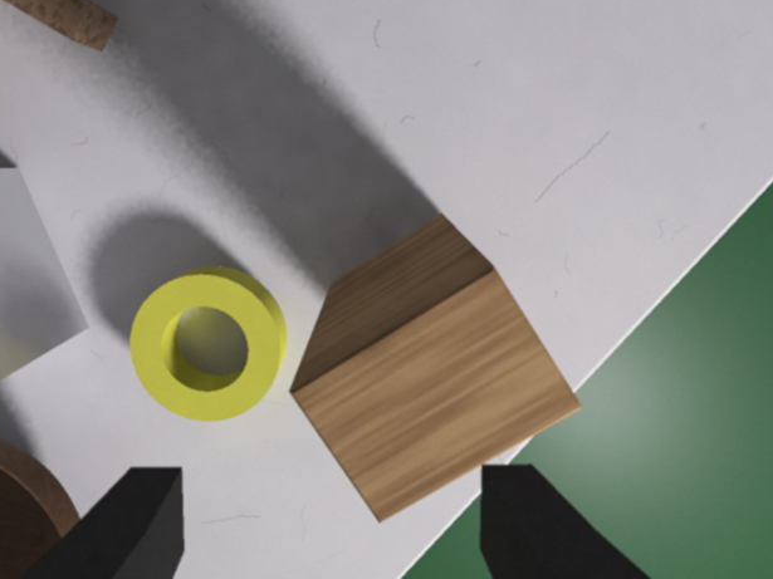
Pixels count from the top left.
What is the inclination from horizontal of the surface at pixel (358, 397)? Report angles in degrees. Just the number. 0
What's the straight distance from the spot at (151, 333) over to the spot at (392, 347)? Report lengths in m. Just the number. 0.138
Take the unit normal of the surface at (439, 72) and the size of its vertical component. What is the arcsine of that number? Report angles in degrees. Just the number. 90
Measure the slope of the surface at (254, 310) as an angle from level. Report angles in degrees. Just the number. 0
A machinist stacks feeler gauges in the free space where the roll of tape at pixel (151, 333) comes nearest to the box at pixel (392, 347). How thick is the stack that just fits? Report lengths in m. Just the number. 0.022
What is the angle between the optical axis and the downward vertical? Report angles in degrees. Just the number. 11
